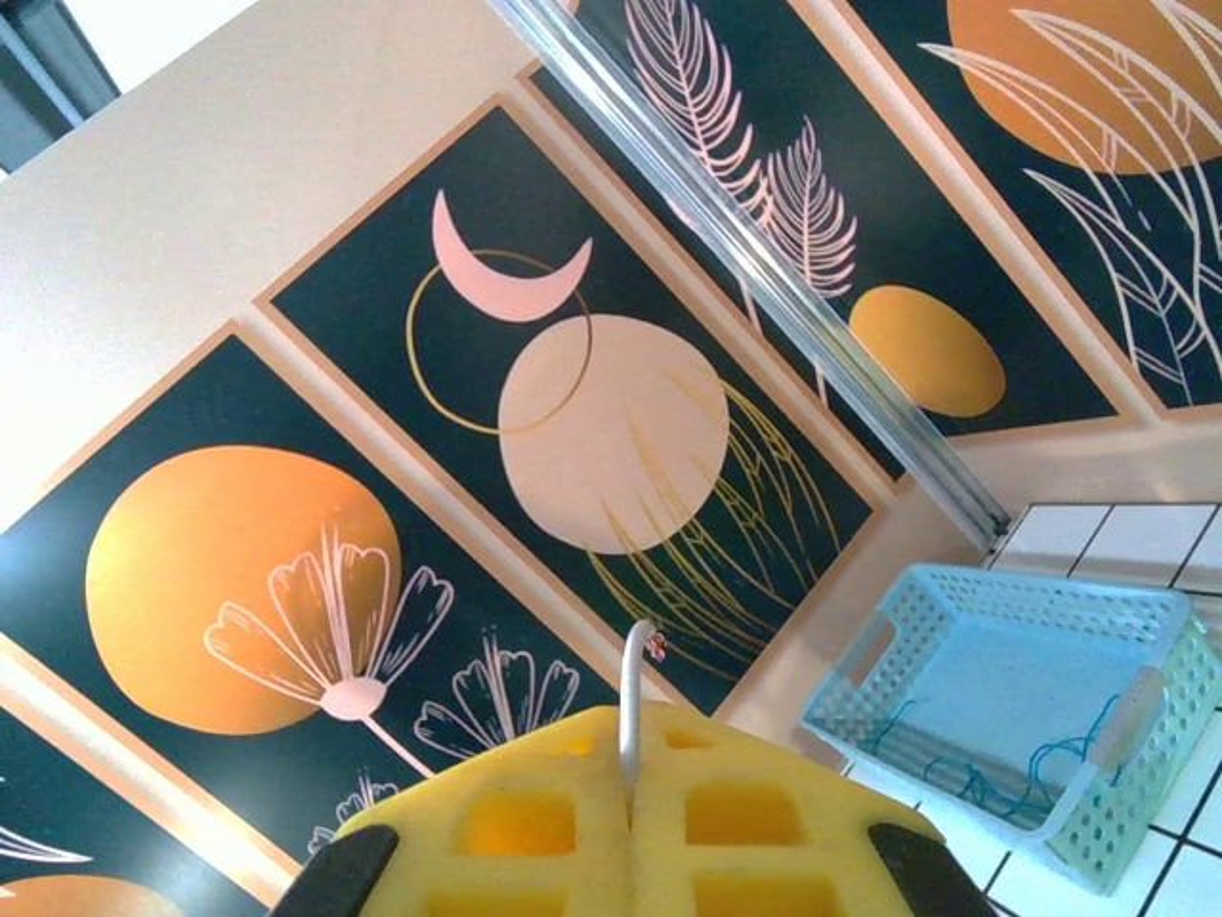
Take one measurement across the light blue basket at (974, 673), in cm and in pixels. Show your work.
Physical span ≈ 28.9 cm
Edge pixels: (881, 604), (1180, 765)
Span in pixels = sqrt((1180 - 881)^2 + (765 - 604)^2) = 340 px
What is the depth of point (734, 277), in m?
0.840
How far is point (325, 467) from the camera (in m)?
0.704
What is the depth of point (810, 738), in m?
0.840
